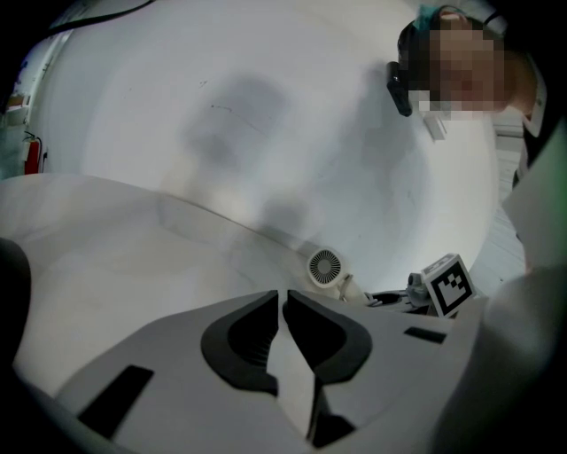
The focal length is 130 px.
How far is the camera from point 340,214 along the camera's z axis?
0.984 feet

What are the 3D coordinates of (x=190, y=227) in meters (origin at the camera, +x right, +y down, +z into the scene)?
(-0.131, 0.001, 0.166)

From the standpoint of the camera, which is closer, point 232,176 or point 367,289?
point 232,176

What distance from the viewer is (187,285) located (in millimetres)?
102

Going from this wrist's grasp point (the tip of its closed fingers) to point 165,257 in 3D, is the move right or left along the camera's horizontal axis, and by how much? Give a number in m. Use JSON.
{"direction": "left", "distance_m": 0.125}

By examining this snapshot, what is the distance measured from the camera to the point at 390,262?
1.240 feet

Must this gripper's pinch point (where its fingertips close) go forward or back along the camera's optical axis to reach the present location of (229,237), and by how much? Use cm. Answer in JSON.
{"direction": "forward", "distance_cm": 10.2}

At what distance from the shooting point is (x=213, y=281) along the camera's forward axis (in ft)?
0.412

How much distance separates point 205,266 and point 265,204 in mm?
176

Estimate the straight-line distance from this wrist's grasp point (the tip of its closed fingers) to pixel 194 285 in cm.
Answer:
9.3

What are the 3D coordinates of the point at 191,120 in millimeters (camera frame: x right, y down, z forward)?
(-185, -215, 196)

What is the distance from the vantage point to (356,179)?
0.899 ft

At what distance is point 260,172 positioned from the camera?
0.254 meters

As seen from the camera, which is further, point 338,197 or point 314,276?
point 338,197

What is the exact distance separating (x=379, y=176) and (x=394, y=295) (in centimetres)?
26.6

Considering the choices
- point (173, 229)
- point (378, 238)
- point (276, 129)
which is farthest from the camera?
point (378, 238)

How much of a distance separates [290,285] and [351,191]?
0.792 feet

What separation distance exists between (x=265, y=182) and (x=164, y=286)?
234 millimetres

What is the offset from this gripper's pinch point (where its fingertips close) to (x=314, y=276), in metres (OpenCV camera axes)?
(0.049, 0.036, 0.120)

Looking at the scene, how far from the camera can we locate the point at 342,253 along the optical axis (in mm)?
338

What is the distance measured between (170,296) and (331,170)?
0.319 metres

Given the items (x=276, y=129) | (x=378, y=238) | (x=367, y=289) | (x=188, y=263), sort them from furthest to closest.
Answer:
(x=367, y=289) → (x=378, y=238) → (x=276, y=129) → (x=188, y=263)

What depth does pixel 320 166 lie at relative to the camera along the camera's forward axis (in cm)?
25.9

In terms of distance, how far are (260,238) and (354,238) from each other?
9.53 inches

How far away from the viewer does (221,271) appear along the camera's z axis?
0.470 ft

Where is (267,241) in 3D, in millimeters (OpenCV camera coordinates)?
(-36, 33, 287)

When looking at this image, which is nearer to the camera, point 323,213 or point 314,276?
point 314,276
